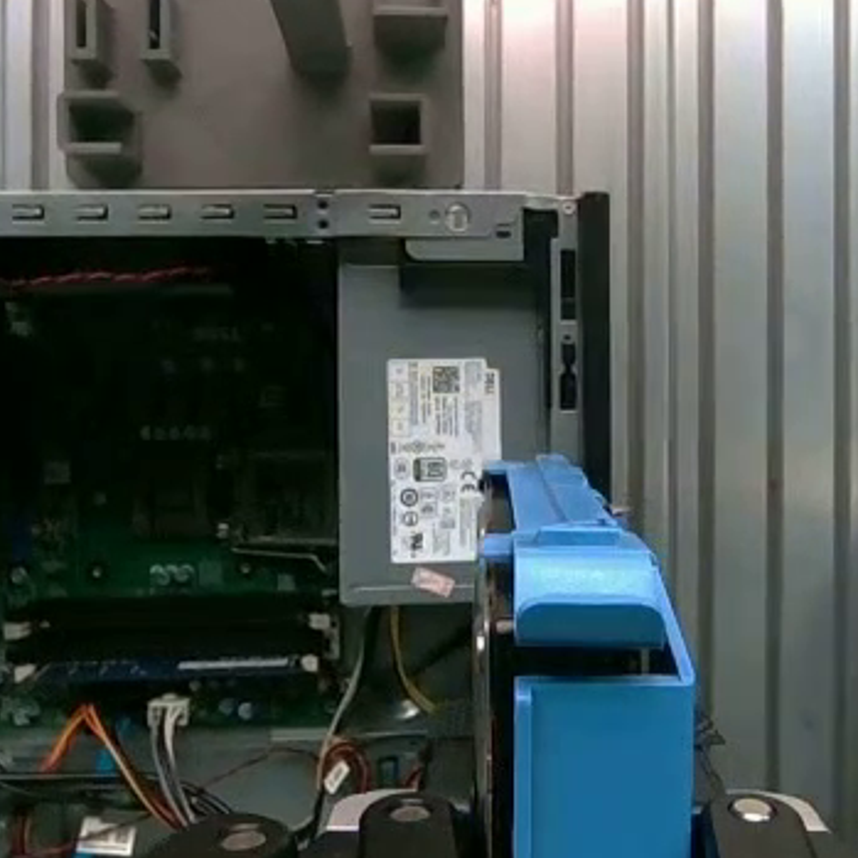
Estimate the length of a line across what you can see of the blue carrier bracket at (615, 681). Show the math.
Actual size ~ 2.1 cm
Edge pixels: (514, 690), (693, 675)
Size in pixels = sqrt((693 - 514)**2 + (690 - 675)**2) = 180 px
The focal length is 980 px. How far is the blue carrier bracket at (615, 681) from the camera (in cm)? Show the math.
Depth = focal length * actual size / size in pixels = 980 * 2.1 / 180 = 11.4 cm
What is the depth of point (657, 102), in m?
0.54
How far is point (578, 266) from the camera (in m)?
0.37
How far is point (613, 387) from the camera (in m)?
0.54
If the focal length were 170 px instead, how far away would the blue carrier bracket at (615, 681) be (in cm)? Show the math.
Depth = focal length * actual size / size in pixels = 170 * 2.1 / 180 = 2.0 cm
